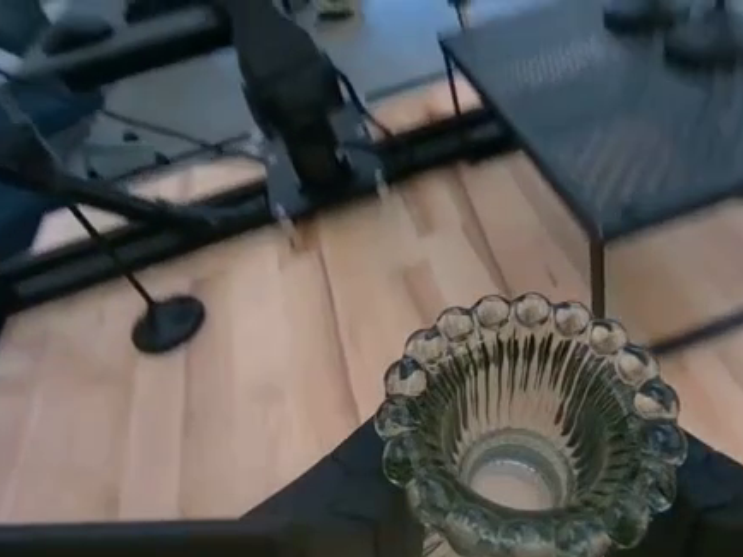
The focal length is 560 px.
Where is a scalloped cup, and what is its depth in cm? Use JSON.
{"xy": [531, 434], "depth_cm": 8.6}
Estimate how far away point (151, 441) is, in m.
0.43
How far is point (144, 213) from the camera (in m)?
0.54
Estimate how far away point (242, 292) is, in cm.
53.2
